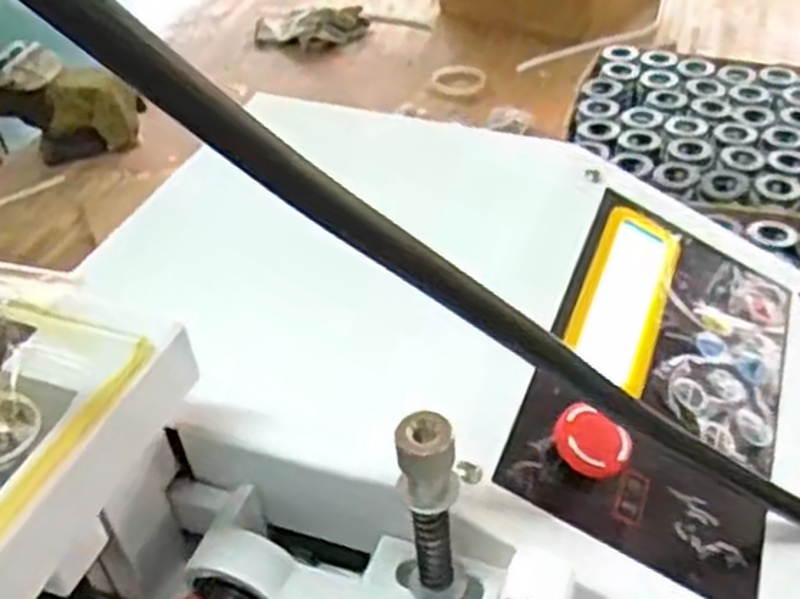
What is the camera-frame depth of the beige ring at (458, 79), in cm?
146.9
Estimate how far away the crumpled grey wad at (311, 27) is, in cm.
158.9
